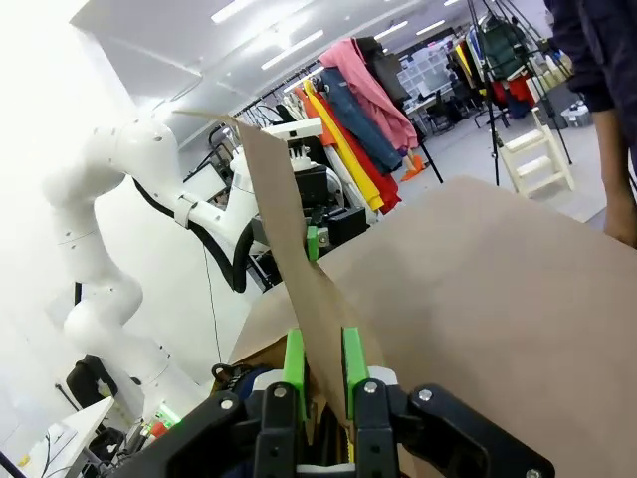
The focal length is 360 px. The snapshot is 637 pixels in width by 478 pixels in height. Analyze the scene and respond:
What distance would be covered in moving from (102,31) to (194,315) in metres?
2.024

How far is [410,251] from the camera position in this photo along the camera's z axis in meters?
0.597

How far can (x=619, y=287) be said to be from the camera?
243 millimetres

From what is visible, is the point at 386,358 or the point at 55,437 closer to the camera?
the point at 386,358

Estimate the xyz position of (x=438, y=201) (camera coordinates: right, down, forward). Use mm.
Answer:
(250, -94, 720)

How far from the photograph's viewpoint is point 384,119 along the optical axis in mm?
1812

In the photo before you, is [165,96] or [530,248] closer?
[530,248]

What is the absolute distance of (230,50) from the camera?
12.103ft

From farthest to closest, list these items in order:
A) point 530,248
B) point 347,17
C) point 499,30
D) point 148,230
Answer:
point 347,17
point 499,30
point 148,230
point 530,248

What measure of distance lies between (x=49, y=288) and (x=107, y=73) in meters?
1.492

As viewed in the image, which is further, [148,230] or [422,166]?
[422,166]

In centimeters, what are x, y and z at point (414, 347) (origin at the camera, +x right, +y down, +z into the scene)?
(10.6, 11.0, 37.9)

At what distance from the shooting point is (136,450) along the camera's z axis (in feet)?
2.449

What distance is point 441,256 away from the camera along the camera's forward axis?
0.518 metres

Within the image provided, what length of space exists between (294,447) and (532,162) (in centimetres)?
272.5

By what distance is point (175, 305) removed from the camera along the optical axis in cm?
177.2

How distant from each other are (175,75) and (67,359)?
3.021 meters

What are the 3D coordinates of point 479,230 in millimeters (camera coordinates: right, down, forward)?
(244, -25, 511)

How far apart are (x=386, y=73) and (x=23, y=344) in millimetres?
3254

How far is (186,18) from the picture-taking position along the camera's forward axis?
245.7 cm

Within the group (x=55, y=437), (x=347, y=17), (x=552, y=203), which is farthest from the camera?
(x=347, y=17)

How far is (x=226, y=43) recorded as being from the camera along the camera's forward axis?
3446mm

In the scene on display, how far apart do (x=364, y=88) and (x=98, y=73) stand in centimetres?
154.0
